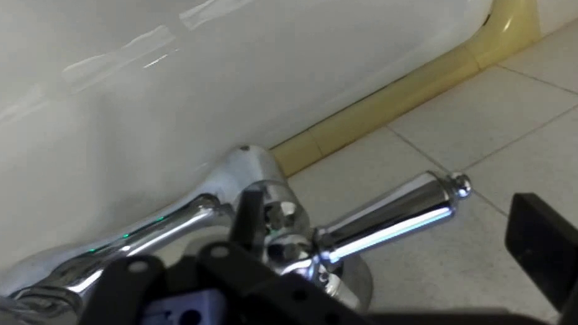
1. Of left or right, which half of the picture lacks the handle @ column 417, row 205?
Left
2. Should the camera pan right to bring the handle @ column 417, row 205 to the centre of the shot?
Yes
